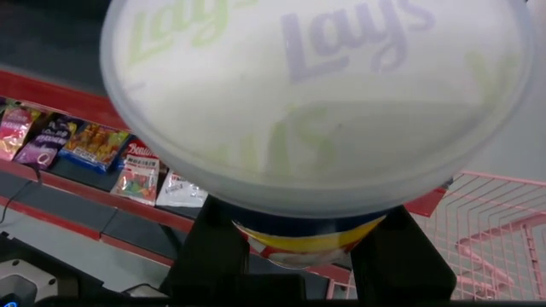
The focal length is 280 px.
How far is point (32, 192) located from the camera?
1.17 meters

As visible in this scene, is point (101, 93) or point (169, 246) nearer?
point (101, 93)

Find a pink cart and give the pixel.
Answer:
(503, 247)

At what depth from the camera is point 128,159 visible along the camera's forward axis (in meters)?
0.75

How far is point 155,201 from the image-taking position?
2.359 feet

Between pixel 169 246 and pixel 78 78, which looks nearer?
pixel 78 78

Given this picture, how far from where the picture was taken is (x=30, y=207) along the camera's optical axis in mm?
1141

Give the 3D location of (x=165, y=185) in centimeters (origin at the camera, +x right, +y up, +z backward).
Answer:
(-27.0, -8.1, -72.0)

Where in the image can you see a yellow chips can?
(307, 234)

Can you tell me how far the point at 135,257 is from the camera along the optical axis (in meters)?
1.08

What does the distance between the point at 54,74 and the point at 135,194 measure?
41.3 cm

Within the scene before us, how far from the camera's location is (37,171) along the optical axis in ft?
2.55

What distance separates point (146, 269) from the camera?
1.05 m

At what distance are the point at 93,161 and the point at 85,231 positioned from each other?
0.52 m

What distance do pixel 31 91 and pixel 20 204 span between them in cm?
108.0

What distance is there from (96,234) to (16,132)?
47.1 cm

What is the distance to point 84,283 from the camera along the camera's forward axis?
37.3cm

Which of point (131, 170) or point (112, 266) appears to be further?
point (112, 266)

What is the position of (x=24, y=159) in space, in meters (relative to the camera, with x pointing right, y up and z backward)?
(-0.690, -0.014, -0.783)
